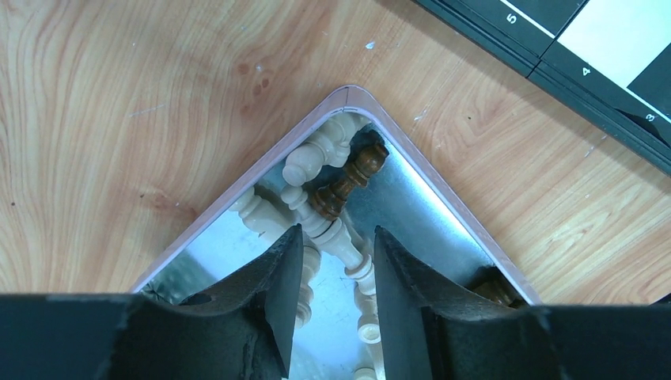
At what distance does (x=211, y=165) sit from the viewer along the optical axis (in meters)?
0.18

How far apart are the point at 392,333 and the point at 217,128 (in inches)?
5.07

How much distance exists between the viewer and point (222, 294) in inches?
3.01

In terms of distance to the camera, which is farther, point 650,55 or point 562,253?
point 562,253

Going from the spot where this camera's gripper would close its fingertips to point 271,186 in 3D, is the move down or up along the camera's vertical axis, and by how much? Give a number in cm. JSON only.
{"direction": "up", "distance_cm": 2.1}

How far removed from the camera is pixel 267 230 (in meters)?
0.17

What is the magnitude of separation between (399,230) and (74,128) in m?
0.18

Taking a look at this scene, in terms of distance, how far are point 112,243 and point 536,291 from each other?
267 millimetres

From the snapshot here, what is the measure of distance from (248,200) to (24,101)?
124 millimetres

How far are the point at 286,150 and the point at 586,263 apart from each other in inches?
7.55

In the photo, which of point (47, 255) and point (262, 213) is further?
point (47, 255)

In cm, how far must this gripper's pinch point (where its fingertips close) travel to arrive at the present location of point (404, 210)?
4.9

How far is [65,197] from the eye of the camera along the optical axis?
195 millimetres

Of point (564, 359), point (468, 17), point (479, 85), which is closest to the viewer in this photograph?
point (564, 359)

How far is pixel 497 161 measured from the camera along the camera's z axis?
0.17 metres

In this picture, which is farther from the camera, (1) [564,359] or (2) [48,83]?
(2) [48,83]

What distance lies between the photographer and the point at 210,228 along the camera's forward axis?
0.19m

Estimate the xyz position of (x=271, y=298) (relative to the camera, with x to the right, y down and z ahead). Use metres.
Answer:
(-0.016, 0.024, 0.078)

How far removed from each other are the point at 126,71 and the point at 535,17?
0.17 meters

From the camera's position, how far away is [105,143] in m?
0.18

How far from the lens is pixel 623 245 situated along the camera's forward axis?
7.63 inches

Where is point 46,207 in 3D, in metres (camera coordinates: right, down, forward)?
(-0.174, 0.009, 0.199)

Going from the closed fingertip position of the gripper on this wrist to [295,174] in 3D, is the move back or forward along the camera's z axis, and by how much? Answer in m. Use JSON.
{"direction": "back", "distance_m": 0.032}

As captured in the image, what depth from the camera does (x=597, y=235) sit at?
0.628ft

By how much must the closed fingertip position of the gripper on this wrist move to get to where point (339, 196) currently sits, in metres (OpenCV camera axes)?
(0.000, -0.016, 0.006)

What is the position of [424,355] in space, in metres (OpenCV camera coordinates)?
(0.015, 0.030, 0.063)

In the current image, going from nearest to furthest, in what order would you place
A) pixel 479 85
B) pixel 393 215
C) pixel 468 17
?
pixel 468 17 → pixel 479 85 → pixel 393 215
